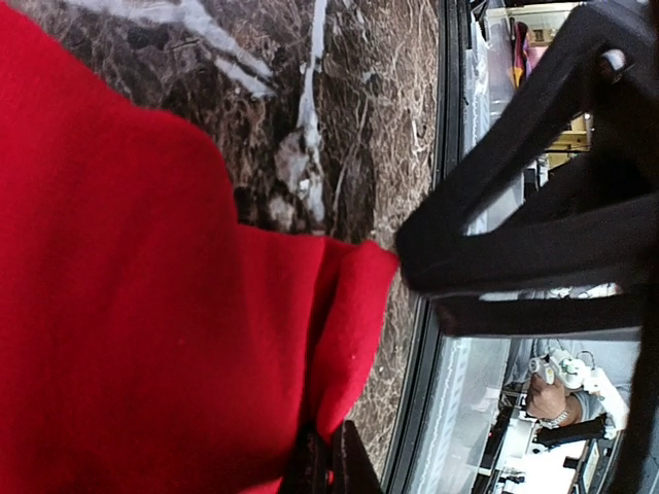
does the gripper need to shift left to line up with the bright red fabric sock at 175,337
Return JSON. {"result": true}
